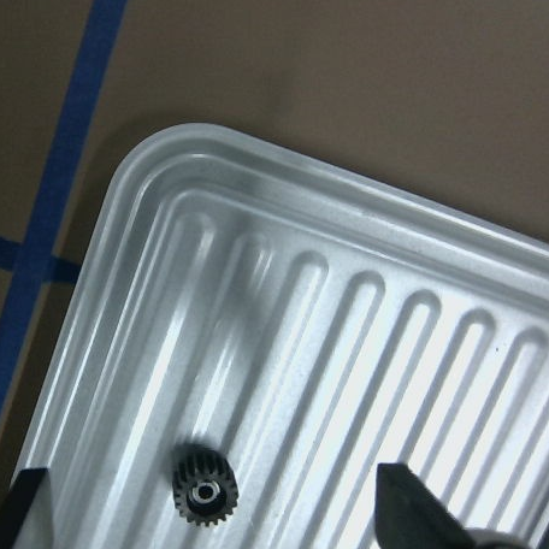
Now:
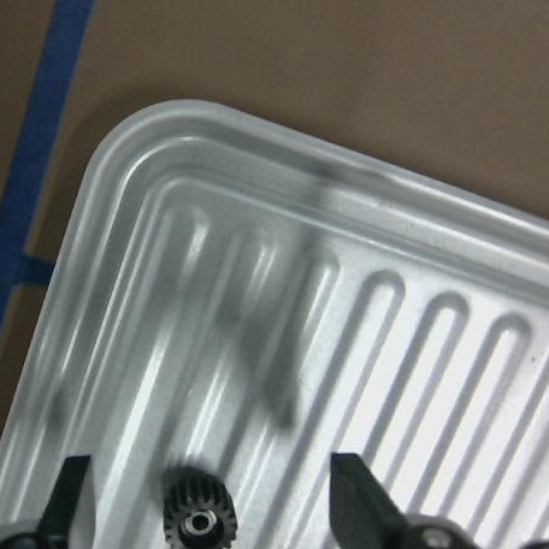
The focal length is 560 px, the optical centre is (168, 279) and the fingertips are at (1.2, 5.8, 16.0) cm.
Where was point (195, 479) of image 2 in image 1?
[201, 455]
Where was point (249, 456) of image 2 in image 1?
[249, 435]
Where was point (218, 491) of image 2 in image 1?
[221, 465]
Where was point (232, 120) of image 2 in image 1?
[236, 141]
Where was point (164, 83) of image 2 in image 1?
[176, 108]
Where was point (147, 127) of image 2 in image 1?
[163, 146]
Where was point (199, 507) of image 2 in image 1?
[204, 478]
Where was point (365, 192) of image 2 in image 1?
[350, 202]
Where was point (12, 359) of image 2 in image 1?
[39, 349]
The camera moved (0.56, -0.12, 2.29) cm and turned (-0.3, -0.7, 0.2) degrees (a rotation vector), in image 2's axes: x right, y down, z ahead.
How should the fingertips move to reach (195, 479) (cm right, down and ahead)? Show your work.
Match in image 1: (201, 455)
Lens distortion: small
Corrected for the turn = (201, 455) rotated by (0.3, 0.7, -0.2) degrees = (208, 452)
Parallax in y = 452 − 479 = -27 px
Pixels from centre = 452 − 279 = 173 px
Depth = (focal length × move down − pixels from centre × move ahead) / parallax = (560 × (-0.12) − 173 × 2.29) / (-27) = (-67.2 − 396.17) / (-27) = -463.37 / (-27) = 17.2 cm
Right of the camera = (x − centre x) × depth / focal length = (195 − 168) × 17.2 / 560 = 0.8 cm
Down from the camera = (y − centre y) × depth / focal length = (479 − 279) × 17.2 / 560 = 6.1 cm
Offset = (right, down, depth) − fingertips = (0.8, 6.1, 17.2) − (1.2, 5.8, 16.0) = (-0.4, 0.3, 1.2) cm
Between the fingers? maybe
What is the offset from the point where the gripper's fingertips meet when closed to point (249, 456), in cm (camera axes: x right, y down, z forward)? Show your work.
Match in image 1: (249, 435)
Lens distortion: small
Corrected for the turn = (249, 435) rotated by (0.3, 0.7, -0.2) degrees = (256, 432)
Parallax in y = 432 − 456 = -24 px
Pixels from centre = 432 − 279 = 153 px
Depth = (focal length × move down − pixels from centre × move ahead) / parallax = (560 × (-0.12) − 153 × 2.29) / (-24) = (-67.2 − 350.37) / (-24) = -417.57 / (-24) = 17.4 cm
Right of the camera = (x − centre x) × depth / focal length = (249 − 168) × 17.4 / 560 = 2.5 cm
Down from the camera = (y − centre y) × depth / focal length = (456 − 279) × 17.4 / 560 = 5.5 cm
Offset = (right, down, depth) − fingertips = (2.5, 5.5, 17.4) − (1.2, 5.8, 16.0) = (1.3, -0.3, 1.4) cm
Between the fingers? maybe
